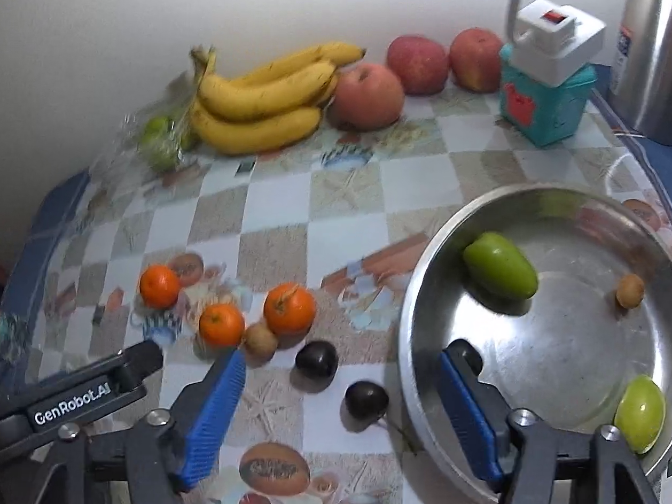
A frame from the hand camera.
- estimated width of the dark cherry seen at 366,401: 0.028 meters.
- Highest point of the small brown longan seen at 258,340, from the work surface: 0.022 meters.
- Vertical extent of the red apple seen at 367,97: 0.057 meters.
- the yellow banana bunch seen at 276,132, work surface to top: 0.046 meters.
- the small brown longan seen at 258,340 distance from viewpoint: 0.221 meters.
